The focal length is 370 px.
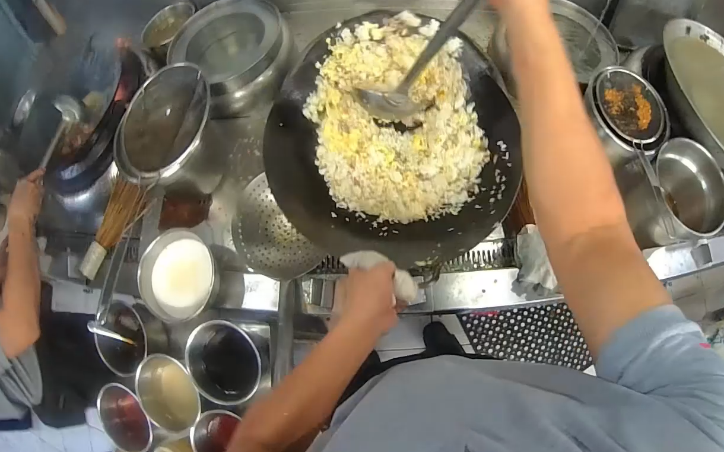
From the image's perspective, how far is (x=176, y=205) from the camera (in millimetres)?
787

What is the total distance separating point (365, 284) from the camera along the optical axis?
46.9cm

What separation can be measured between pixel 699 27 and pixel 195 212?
1.513m

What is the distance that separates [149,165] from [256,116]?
0.363 meters

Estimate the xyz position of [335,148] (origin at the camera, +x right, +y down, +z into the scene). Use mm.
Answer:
(-49, -140, 659)

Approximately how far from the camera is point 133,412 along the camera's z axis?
0.613m

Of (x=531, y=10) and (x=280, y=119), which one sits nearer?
(x=531, y=10)

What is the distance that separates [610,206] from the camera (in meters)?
0.271

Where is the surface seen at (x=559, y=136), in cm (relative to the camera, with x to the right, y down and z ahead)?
(17.3, -7.7, 28.2)

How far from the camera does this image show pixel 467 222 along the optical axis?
0.583 meters

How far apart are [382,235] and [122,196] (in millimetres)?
646

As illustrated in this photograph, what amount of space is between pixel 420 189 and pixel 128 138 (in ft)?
2.006

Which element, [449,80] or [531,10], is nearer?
[531,10]

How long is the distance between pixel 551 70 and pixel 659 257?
2.284 ft

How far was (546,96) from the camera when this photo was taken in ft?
0.920

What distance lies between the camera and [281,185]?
57.9cm

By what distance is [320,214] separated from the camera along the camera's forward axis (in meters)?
0.597

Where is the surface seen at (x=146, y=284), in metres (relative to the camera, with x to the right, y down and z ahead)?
(-0.446, 0.133, 0.651)

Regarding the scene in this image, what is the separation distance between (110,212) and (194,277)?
305mm

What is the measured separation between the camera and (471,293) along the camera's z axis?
0.684 meters
